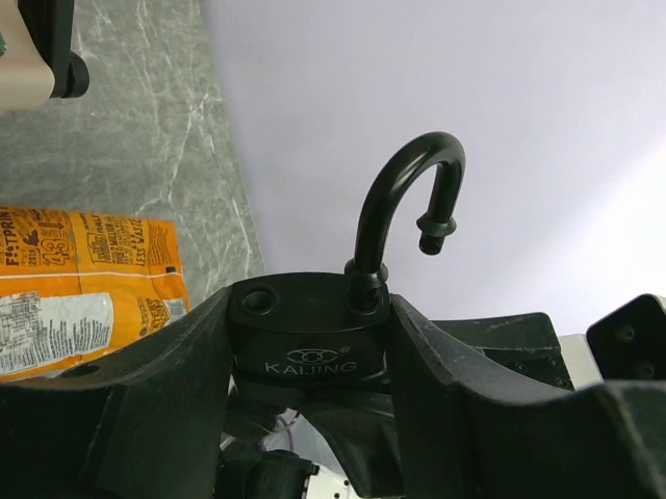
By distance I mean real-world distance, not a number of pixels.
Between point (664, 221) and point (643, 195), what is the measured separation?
0.145ft

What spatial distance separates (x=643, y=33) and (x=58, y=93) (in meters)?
0.645

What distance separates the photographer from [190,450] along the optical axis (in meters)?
0.095

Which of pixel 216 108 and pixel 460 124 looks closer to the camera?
pixel 460 124

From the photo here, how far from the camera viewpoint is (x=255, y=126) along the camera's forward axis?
75.8 cm

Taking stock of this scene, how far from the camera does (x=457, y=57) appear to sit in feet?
1.968

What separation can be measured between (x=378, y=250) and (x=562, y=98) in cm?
57.6

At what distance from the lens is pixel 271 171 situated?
0.765m

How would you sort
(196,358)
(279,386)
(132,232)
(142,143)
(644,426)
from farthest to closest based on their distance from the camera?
(142,143), (132,232), (279,386), (196,358), (644,426)

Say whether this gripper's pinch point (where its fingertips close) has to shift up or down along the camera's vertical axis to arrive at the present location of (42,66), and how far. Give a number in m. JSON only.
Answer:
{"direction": "up", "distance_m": 0.115}

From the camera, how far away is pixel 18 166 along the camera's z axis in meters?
0.405

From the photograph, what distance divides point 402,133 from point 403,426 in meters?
0.601

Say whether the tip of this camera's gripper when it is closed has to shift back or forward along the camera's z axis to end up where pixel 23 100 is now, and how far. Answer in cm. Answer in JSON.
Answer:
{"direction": "forward", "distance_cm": 6.0}

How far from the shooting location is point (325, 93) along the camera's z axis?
2.270 ft

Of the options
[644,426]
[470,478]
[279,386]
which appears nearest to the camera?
[644,426]

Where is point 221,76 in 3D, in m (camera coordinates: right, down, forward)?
(-0.208, -0.332, 0.764)

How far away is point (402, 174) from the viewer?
0.109m

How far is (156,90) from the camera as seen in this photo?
0.584 m

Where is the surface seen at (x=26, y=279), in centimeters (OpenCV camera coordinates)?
(-27.8, 2.5, 36.7)

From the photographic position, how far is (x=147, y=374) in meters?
0.073

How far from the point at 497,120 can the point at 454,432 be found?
0.618 meters

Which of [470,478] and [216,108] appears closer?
[470,478]

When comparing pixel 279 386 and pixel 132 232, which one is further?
pixel 132 232

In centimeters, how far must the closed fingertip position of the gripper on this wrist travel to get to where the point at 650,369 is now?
15.3

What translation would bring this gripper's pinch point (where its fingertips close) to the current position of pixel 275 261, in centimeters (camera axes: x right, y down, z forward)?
(-10.5, 0.1, 65.1)

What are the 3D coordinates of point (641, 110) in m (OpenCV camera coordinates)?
(0.407, -0.186, 0.529)

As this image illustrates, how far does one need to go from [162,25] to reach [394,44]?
357 mm
